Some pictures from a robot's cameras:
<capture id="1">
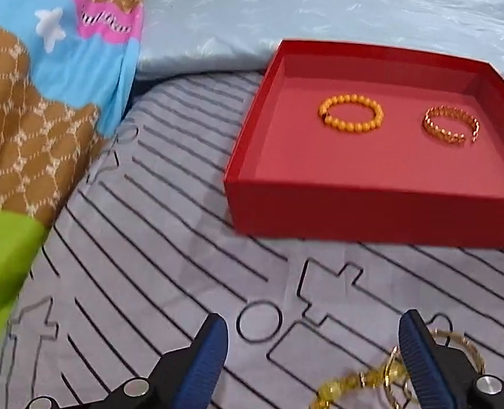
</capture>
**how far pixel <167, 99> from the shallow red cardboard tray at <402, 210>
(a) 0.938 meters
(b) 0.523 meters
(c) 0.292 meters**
c

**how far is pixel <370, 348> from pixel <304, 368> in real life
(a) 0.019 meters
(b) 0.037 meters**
b

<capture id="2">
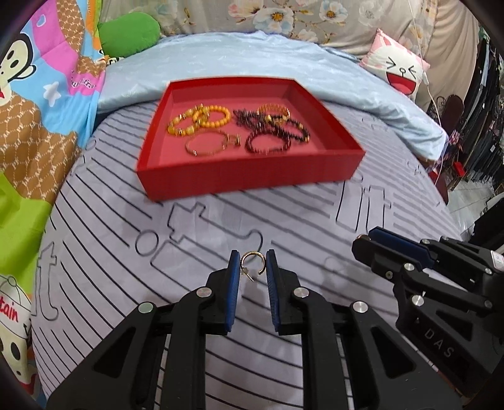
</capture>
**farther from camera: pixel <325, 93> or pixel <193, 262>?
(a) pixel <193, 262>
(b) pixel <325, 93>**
b

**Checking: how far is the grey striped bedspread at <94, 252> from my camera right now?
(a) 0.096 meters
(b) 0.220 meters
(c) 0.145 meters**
c

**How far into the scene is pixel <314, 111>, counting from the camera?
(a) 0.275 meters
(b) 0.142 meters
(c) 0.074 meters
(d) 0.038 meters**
a

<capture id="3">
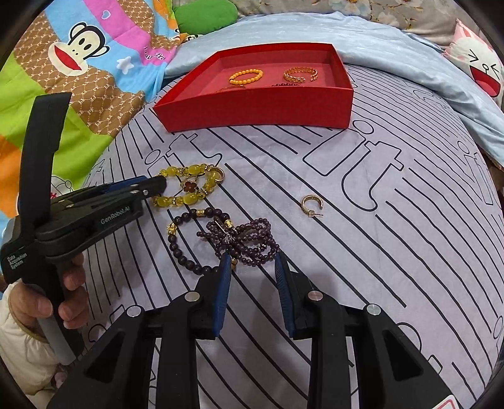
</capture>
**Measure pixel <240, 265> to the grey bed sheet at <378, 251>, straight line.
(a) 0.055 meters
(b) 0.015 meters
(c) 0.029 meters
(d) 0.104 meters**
d

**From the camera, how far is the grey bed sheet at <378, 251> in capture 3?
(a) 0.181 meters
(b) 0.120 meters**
b

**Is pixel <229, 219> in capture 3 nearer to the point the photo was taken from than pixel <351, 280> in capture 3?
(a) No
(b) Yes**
a

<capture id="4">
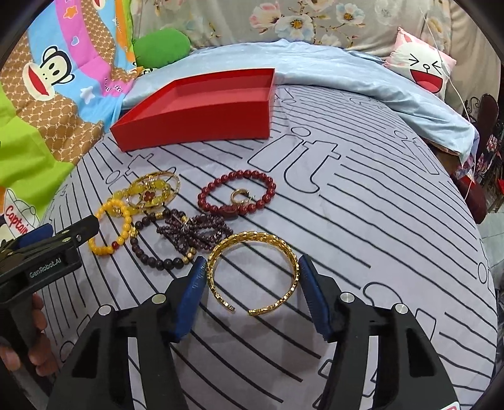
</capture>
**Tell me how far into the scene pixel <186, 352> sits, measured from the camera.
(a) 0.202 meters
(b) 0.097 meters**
b

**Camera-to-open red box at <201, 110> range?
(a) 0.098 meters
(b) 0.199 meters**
b

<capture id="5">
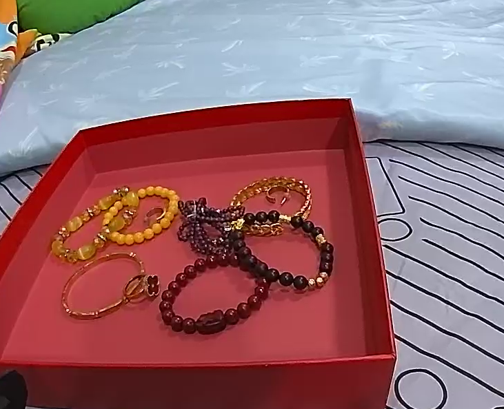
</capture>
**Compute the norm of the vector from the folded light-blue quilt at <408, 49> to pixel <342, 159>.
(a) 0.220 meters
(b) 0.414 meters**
a

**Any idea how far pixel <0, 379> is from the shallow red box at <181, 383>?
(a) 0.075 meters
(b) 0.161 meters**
a

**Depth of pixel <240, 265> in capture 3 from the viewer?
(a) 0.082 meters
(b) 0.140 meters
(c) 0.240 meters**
b

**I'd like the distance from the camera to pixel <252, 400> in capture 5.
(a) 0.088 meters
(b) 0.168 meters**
b

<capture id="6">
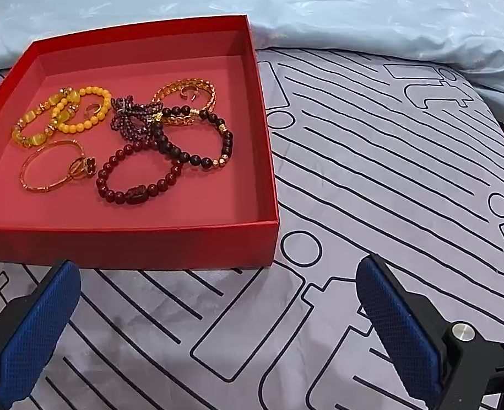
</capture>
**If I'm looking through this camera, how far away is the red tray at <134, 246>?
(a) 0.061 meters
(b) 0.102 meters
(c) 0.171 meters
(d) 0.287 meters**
c

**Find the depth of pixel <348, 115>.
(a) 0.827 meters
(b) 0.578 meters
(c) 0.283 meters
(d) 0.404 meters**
c

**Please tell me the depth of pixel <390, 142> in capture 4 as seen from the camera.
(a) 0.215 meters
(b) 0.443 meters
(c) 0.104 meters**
a

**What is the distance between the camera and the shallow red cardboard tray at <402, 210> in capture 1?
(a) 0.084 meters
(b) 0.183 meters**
b

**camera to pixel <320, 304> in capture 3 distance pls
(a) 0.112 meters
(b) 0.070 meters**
b

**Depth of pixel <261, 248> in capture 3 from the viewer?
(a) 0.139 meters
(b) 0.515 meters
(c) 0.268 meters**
a

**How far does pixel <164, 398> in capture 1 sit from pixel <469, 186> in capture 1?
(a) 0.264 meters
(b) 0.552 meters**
a

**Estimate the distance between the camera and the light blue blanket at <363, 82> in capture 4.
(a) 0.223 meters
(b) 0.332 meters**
b

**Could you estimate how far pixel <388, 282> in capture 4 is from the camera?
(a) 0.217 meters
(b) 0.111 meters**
b

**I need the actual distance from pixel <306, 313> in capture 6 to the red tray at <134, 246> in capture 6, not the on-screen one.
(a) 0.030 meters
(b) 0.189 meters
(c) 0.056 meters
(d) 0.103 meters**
d

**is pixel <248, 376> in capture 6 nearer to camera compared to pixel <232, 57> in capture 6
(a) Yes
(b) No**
a

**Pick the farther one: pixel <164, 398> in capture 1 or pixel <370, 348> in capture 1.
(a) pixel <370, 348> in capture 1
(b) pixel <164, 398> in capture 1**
a

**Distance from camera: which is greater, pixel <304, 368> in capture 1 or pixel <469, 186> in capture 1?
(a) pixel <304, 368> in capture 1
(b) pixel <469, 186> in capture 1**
b

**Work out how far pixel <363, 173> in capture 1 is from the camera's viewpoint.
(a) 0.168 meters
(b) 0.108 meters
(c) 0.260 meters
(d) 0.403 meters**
c

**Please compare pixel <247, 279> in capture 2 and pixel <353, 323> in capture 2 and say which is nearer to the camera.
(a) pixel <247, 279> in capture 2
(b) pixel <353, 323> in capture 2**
b

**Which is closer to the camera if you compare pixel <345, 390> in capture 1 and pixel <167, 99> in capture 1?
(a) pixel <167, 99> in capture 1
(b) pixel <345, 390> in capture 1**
b

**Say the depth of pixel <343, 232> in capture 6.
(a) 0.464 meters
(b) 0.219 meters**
b

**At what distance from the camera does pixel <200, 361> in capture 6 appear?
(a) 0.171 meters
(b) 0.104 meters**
a

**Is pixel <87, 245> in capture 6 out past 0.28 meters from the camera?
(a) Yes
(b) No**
b

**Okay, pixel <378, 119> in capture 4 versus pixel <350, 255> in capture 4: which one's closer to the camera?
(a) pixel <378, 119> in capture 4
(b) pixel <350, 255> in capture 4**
b

